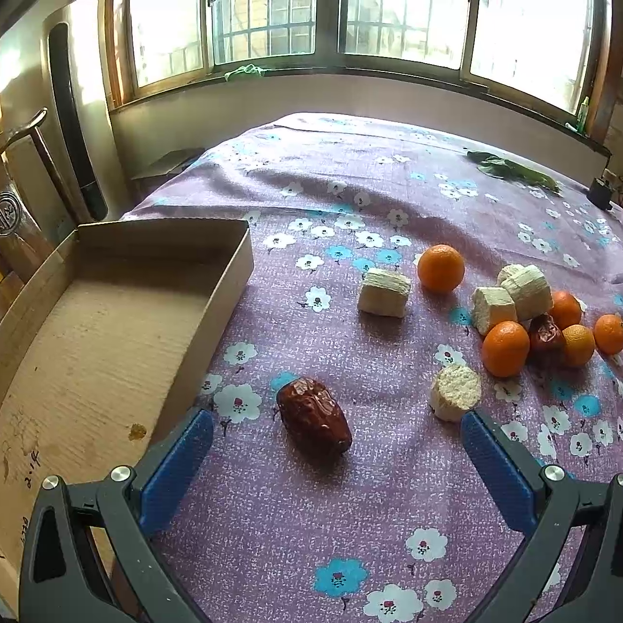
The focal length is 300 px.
> Assuming x increases rightward, does the cardboard box at (97, 358) have a smaller x-coordinate than the image's centre pixel? Format: JSON
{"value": "yes"}
> To drag the cardboard box at (97, 358) toward the centre of the photo, which way should it be pulled, left or right? Format: JSON
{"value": "right"}
